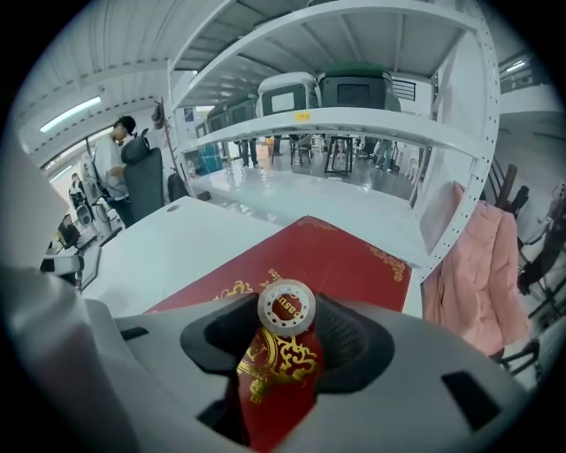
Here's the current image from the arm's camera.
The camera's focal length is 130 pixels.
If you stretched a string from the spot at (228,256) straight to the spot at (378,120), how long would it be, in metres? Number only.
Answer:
0.571
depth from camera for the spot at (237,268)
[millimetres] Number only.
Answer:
154
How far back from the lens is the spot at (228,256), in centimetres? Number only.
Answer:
25.8
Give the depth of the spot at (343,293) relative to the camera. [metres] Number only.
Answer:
0.135
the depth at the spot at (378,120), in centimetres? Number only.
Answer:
30.5
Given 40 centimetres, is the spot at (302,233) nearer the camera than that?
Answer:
yes
